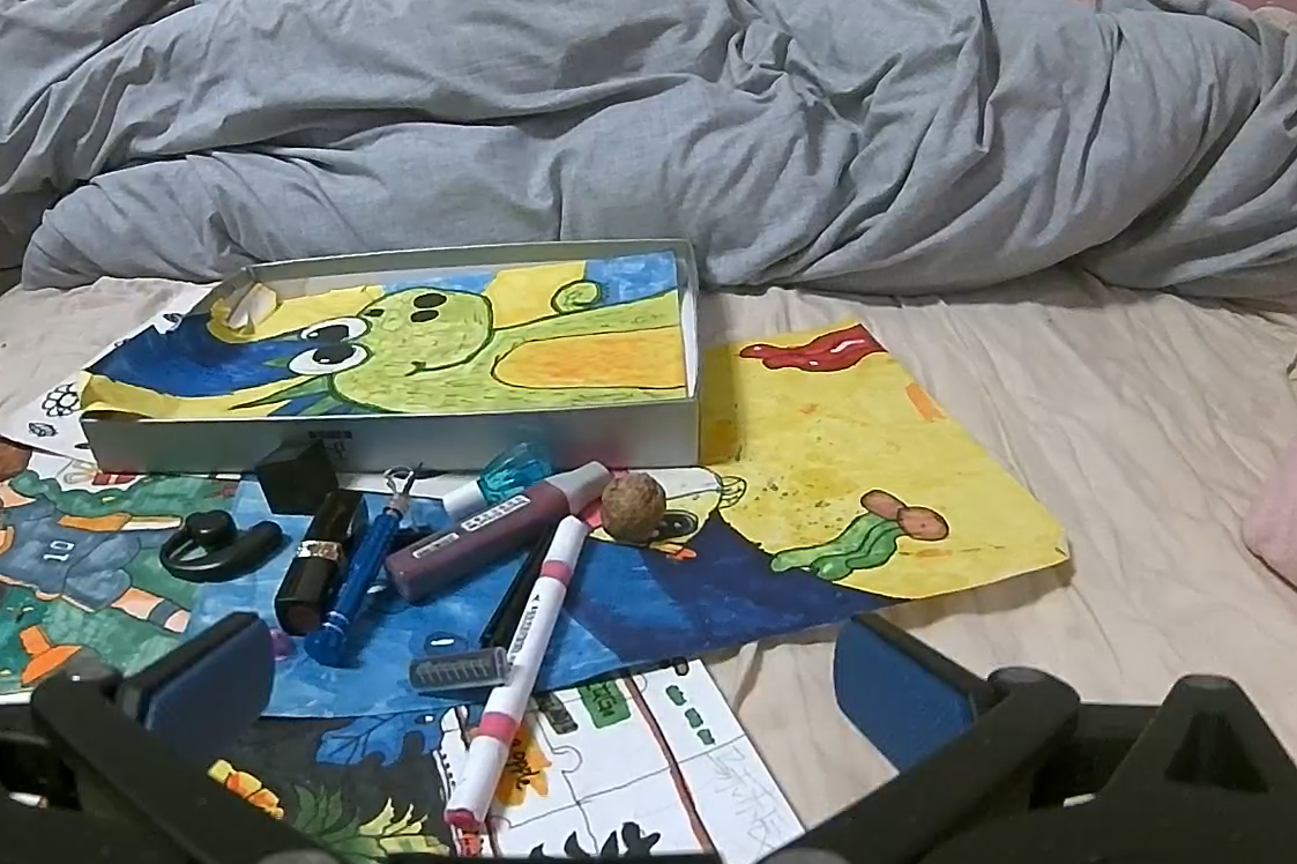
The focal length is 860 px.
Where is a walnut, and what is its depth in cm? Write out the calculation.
Position in the image: (635, 507)
Opposite edges: (634, 471), (634, 543)
Apparent size = 543 - 471 = 72 px
Actual size ≈ 3.0 cm
Distance from the camera = focal length · actual size / apparent size = 860 · 3.0 / 72 = 35.8 cm
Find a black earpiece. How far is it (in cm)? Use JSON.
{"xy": [216, 548], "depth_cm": 38.1}
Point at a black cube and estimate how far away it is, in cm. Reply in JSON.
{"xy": [297, 475], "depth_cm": 39.9}
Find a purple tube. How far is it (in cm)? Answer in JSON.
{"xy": [491, 533], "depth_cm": 35.8}
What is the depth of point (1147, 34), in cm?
47.4
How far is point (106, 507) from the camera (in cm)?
42.1
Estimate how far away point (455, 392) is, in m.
0.496
